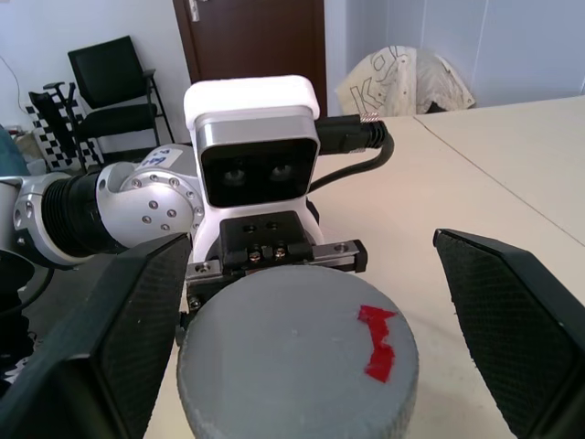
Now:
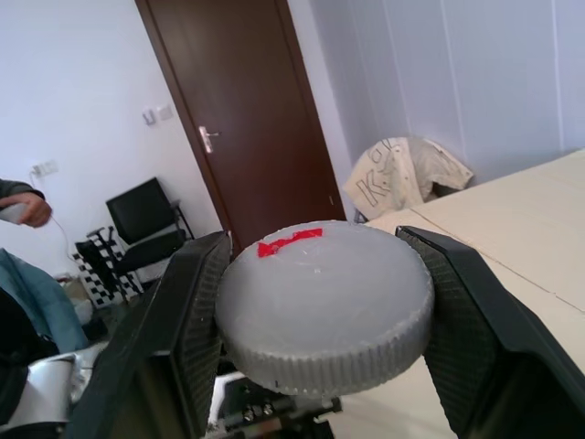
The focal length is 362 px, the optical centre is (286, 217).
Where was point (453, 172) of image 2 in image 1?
[455, 96]
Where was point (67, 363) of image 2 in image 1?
[11, 187]
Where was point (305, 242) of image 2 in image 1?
moved
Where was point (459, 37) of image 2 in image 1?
out of view
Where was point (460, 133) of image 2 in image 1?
[475, 54]
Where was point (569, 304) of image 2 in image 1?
[563, 233]
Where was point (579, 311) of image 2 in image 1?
[572, 241]
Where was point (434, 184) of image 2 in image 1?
[433, 104]
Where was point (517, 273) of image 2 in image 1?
[515, 196]
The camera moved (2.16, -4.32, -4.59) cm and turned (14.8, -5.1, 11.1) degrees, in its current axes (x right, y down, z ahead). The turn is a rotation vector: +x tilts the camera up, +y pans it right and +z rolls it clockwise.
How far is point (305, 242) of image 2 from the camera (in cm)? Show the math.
In image 1: it moved, so can't triangulate
Depth by eye ≈ 9.5 cm
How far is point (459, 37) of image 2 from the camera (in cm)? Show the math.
In image 1: out of view, so can't triangulate
Depth by eye ≈ 101.8 cm
